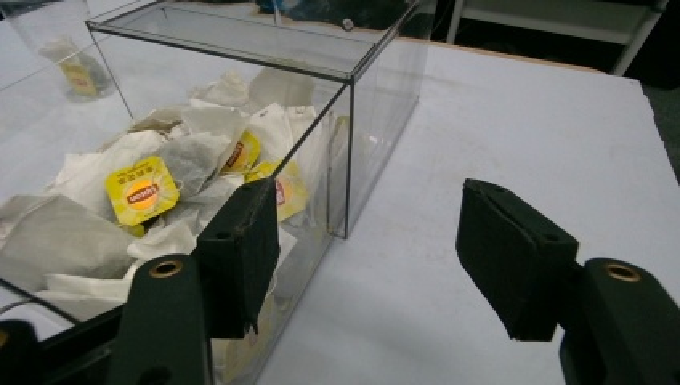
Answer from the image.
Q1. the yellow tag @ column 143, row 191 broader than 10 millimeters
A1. Yes.

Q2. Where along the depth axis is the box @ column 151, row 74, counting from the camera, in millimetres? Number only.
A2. 196

